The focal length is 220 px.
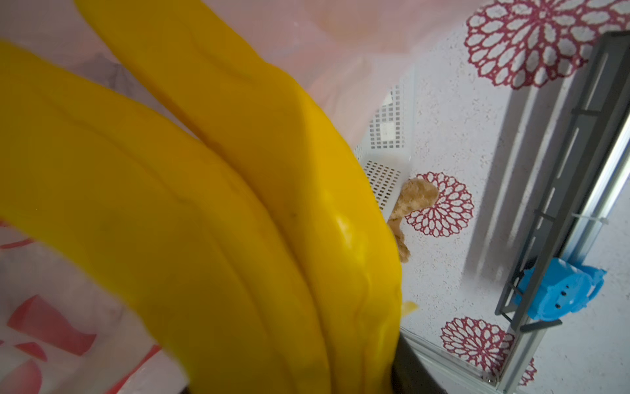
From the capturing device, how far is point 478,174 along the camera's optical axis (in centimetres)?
49.4

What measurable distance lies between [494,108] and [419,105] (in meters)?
0.14

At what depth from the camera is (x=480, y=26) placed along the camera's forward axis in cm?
40.7

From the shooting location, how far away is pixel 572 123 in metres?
0.32

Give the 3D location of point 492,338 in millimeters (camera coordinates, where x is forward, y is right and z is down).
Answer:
(607, 498, 375)

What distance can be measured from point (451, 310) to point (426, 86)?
588mm

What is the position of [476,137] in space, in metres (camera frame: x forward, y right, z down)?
(0.472, 0.353, -0.111)

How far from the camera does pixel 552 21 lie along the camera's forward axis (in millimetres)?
357

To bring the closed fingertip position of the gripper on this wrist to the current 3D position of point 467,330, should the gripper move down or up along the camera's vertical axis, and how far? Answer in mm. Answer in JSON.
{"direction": "down", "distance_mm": 326}

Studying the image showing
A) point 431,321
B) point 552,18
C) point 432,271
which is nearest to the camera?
point 552,18

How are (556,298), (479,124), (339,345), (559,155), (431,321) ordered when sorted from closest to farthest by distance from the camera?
(339,345) → (559,155) → (556,298) → (479,124) → (431,321)

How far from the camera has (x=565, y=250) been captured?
37.2cm

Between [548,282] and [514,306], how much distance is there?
0.312 ft

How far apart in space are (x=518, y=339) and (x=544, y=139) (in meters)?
0.45

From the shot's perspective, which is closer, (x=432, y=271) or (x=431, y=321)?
(x=432, y=271)

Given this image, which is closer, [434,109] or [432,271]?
[434,109]

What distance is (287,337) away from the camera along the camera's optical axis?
62mm

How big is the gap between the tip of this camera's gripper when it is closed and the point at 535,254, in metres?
0.50

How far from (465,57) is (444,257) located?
0.46 m

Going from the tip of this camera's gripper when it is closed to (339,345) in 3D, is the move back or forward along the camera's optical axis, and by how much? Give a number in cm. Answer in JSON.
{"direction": "back", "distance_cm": 3.1}

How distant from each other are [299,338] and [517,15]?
1.884 feet

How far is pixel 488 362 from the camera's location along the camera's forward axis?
2.087 ft

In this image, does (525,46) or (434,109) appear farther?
(434,109)

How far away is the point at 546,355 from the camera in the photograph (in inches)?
21.10

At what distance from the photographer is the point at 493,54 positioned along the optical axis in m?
0.41

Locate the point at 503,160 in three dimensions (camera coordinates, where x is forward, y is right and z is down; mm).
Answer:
(458, 399, -63)

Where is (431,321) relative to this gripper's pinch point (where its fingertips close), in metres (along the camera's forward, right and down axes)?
(0.610, 0.380, 0.332)
